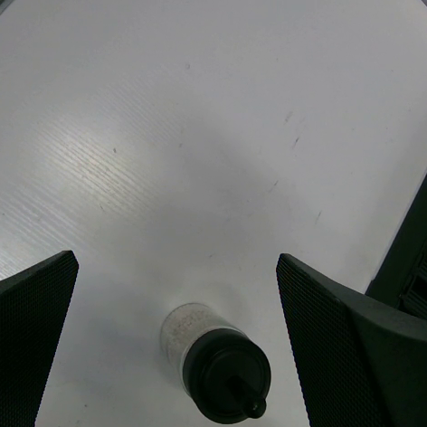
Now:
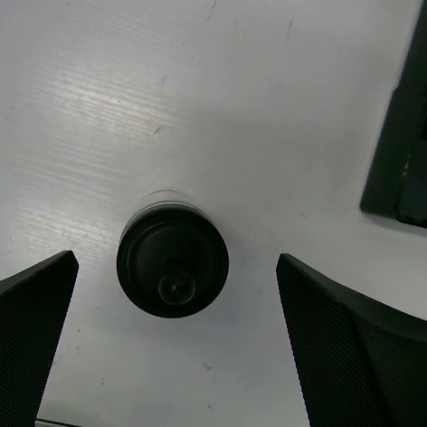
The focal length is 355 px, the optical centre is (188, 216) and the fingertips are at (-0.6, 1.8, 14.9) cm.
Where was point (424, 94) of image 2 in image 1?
[397, 295]
